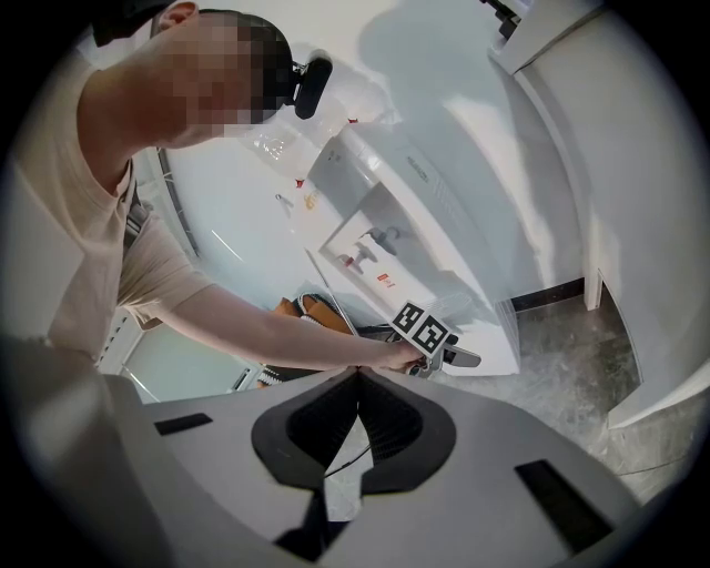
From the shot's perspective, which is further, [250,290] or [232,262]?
[250,290]

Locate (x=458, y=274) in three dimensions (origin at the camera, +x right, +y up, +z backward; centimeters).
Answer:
(19.3, 2.3, -29.4)

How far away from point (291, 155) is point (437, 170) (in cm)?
38.5

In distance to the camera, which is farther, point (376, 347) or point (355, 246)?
point (355, 246)

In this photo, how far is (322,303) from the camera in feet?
3.832

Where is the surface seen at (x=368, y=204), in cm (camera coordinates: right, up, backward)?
(1.9, 14.6, -28.1)

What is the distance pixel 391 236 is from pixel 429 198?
10.0 centimetres

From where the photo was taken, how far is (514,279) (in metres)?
0.481

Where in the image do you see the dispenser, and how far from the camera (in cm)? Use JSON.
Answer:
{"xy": [422, 239], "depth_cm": 29.1}

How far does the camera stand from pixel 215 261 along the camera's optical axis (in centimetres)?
230.7

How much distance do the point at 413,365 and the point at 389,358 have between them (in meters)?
0.061

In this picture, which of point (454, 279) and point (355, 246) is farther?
point (355, 246)

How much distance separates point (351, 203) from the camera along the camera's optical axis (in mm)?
273

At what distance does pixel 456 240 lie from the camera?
0.856 feet

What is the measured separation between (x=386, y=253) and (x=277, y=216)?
2.476 feet

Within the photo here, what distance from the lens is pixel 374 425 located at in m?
0.085

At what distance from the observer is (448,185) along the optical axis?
0.394 m

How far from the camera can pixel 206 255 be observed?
2.408m
